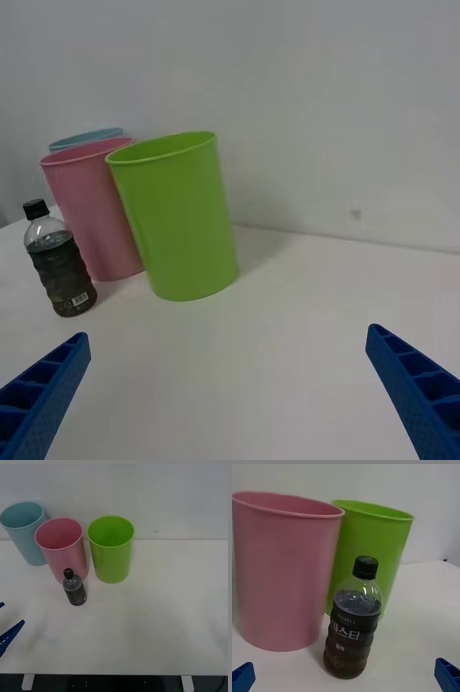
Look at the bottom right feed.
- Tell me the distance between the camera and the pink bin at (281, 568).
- 321 millimeters
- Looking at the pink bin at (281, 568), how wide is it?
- 141 millimeters
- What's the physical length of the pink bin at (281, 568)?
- 263 millimeters
